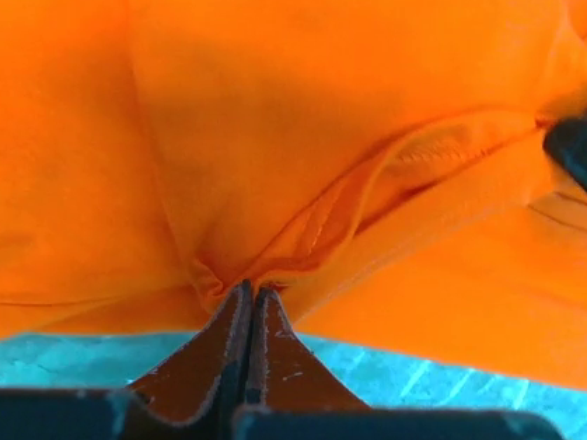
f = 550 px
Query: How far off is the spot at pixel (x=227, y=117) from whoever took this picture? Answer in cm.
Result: 15.8
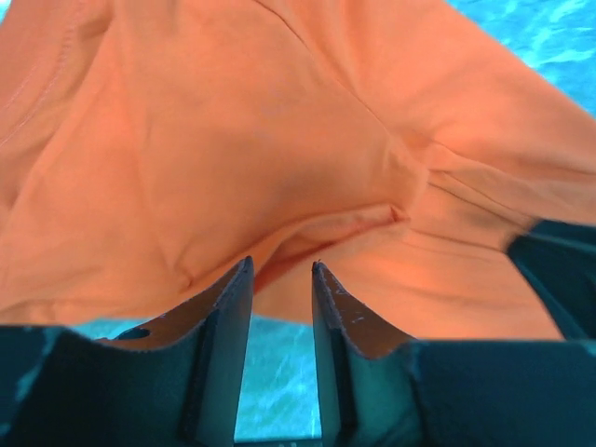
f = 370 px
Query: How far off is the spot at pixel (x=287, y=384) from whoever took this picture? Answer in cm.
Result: 27.8
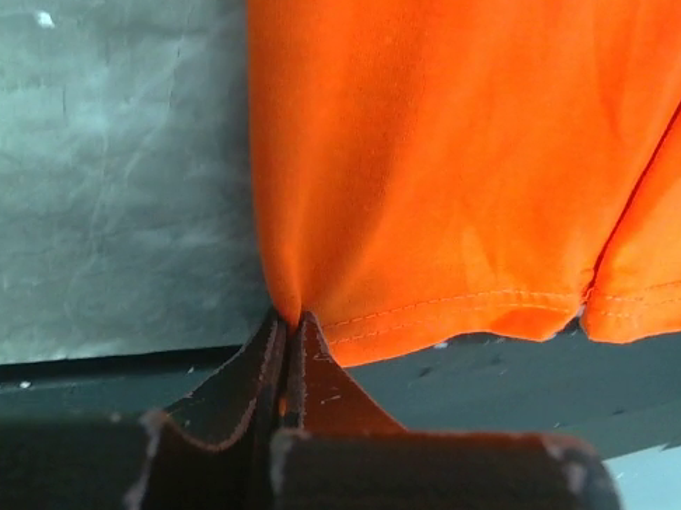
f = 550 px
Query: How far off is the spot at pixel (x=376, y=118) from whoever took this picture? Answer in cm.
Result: 11.7
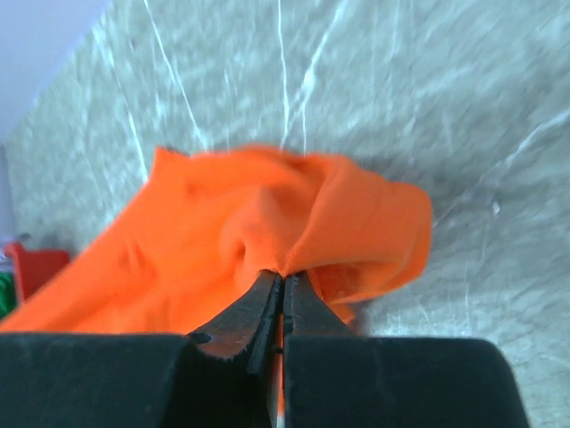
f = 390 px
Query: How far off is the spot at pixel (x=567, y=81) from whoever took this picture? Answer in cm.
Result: 22.0
